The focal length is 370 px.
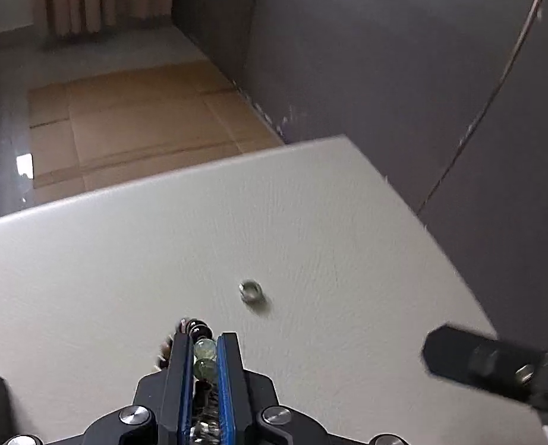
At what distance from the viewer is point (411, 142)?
2.173ft

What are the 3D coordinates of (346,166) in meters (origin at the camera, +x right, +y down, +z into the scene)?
(0.062, -0.047, 0.303)

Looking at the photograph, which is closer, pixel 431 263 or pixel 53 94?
pixel 431 263

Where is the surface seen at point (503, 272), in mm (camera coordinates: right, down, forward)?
(402, 75, 539)

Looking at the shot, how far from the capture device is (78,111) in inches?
37.25

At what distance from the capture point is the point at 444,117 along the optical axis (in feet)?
1.91

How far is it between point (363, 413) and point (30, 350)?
185 millimetres

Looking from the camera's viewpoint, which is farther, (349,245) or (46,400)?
(349,245)

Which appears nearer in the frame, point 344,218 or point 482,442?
point 482,442

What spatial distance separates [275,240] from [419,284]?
0.11 metres

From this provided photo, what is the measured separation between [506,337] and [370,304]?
0.51 m

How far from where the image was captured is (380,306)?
0.742ft

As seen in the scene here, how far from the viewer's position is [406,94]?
2.083 feet

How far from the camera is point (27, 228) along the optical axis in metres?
0.20

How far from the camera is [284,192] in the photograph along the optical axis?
0.27 m

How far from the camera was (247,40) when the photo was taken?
1.03 metres

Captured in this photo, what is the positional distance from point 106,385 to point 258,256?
119mm
